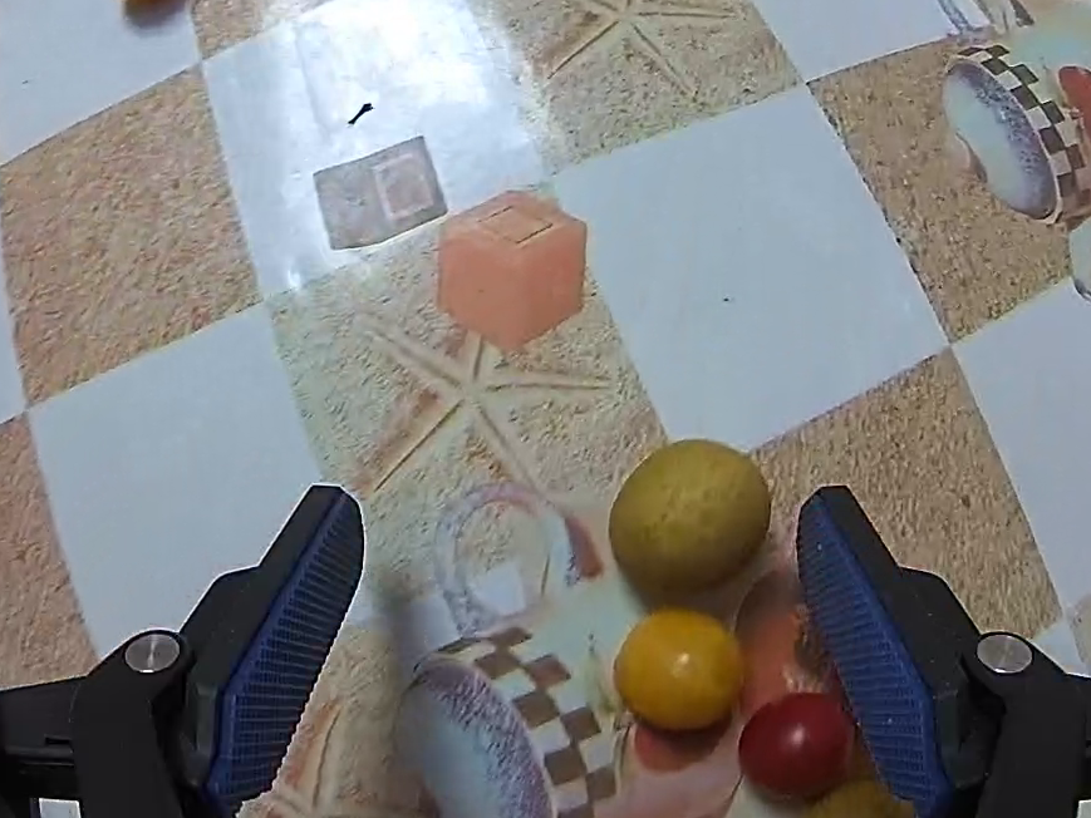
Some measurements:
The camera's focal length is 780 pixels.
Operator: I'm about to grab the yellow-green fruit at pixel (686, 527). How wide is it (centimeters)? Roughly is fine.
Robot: 3cm.
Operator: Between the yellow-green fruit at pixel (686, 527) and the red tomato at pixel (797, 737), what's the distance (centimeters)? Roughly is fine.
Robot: 4cm.
